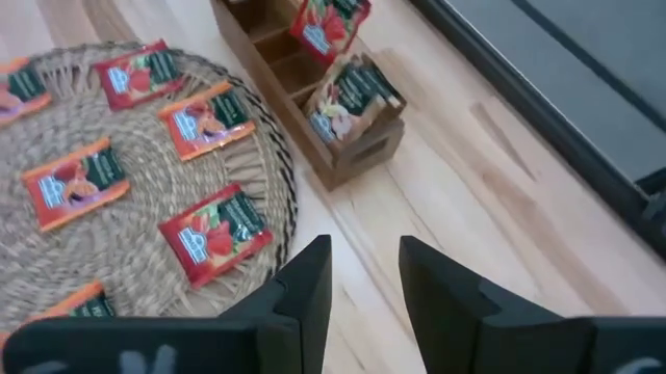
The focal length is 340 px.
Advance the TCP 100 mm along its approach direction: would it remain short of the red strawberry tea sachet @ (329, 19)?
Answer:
Yes
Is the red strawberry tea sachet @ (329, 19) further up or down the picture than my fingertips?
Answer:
Up
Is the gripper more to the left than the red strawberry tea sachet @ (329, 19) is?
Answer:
No
